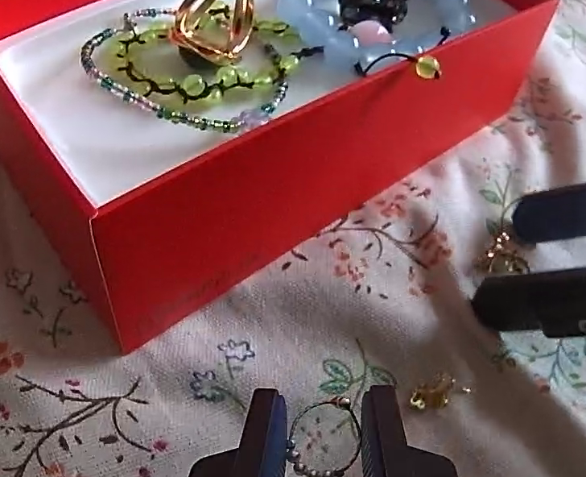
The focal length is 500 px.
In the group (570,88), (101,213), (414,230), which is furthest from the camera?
(570,88)

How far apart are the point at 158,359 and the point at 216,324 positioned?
20 millimetres

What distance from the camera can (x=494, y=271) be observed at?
0.177 metres

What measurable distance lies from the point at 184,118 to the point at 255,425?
0.260ft

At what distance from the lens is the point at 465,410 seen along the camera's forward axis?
15.2 centimetres

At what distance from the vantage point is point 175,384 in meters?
0.146

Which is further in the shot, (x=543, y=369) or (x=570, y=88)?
(x=570, y=88)

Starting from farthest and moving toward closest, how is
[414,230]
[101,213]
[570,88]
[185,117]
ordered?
[570,88], [414,230], [185,117], [101,213]

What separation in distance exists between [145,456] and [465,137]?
0.155m

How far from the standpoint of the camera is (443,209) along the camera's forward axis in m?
0.189

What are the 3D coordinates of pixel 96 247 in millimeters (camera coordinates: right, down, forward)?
(-39, 2, 112)

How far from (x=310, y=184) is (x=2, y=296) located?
0.091 metres

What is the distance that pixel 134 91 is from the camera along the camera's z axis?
0.154 metres

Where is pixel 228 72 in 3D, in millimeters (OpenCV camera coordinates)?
(-18, -46, 159)

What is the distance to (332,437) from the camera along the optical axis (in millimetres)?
144

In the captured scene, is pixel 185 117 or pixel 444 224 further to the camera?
pixel 444 224

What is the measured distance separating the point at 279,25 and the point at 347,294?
8.6 centimetres

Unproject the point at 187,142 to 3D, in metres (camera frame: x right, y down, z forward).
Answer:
(-0.027, -0.025, 0.148)

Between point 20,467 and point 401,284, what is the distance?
0.382 feet

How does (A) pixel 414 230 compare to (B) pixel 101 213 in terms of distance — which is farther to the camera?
(A) pixel 414 230

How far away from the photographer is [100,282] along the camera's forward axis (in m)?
0.125

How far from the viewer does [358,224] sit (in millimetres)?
182

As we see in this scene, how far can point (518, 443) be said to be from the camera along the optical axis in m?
0.146
